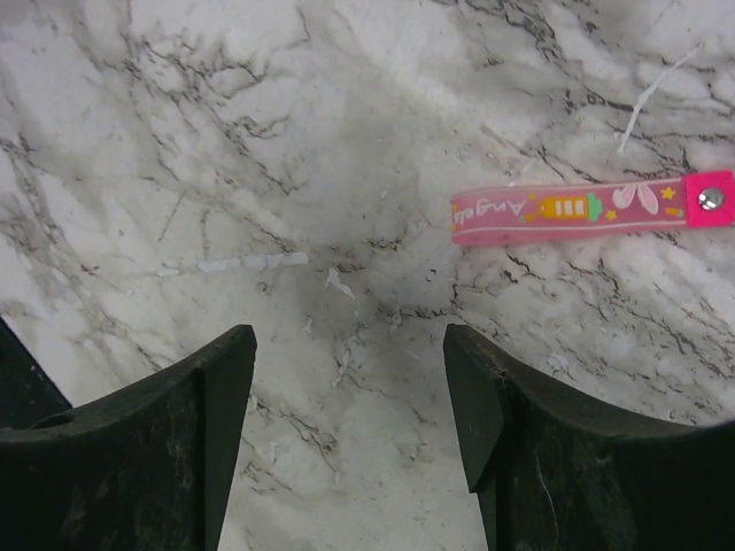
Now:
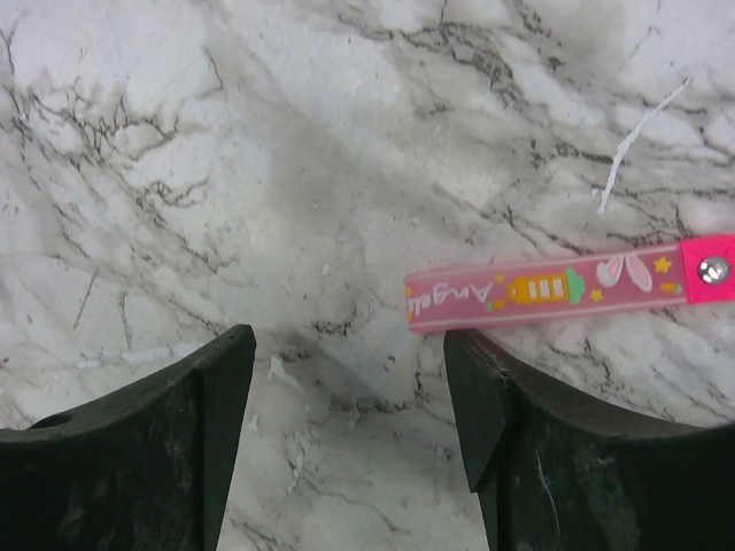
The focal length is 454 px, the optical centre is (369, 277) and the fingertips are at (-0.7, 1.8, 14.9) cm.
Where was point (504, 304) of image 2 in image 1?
[534, 217]
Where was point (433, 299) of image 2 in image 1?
[476, 211]
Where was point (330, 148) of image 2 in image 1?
[396, 93]
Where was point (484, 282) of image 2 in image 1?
[518, 199]
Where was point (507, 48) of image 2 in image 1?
[552, 14]
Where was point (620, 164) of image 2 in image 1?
[639, 112]
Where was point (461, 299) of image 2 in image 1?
[499, 211]
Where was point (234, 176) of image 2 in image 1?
[312, 114]
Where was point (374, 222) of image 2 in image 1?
[429, 155]
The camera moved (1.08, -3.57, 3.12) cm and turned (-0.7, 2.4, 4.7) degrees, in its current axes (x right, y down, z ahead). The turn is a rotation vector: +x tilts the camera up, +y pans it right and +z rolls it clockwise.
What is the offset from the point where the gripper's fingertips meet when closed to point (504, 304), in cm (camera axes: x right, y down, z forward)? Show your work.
Match in image 1: (534, 217)
Lens distortion: small
Without the rotation = (534, 217) rotated by (0.7, -2.4, -4.7) degrees = (507, 200)
Disparity in y = 200 - 304 = -104 px
Pixels from centre = 200 - 277 = -77 px
Depth = (focal length × move down - pixels from centre × move ahead) / disparity = (454 × (-3.57) - (-77) × 3.12) / (-104) = (-1620.78 - (-240.24)) / (-104) = -1380.54 / (-104) = 13.3 cm
Right of the camera = (x - centre x) × depth / focal length = (504 - 369) × 13.3 / 454 = 4.0 cm
Down from the camera = (y - centre y) × depth / focal length = (304 - 277) × 13.3 / 454 = 0.8 cm
Offset = (right, down, depth) - fingertips = (4.0, 0.8, 13.3) - (-0.7, 1.8, 14.9) = (4.7, -1.0, -1.6) cm
Between the fingers? no
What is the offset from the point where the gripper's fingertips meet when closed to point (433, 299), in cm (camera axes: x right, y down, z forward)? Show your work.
Match in image 1: (476, 211)
Lens distortion: small
Without the rotation = (476, 211) rotated by (0.7, -2.4, -4.7) degrees = (450, 198)
Disparity in y = 198 - 299 = -101 px
Pixels from centre = 198 - 277 = -79 px
Depth = (focal length × move down - pixels from centre × move ahead) / disparity = (454 × (-3.57) - (-79) × 3.12) / (-101) = (-1620.78 - (-246.48)) / (-101) = -1374.3 / (-101) = 13.6 cm
Right of the camera = (x - centre x) × depth / focal length = (433 - 369) × 13.6 / 454 = 1.9 cm
Down from the camera = (y - centre y) × depth / focal length = (299 - 277) × 13.6 / 454 = 0.7 cm
Offset = (right, down, depth) - fingertips = (1.9, 0.7, 13.6) - (-0.7, 1.8, 14.9) = (2.6, -1.1, -1.3) cm
Between the fingers? maybe
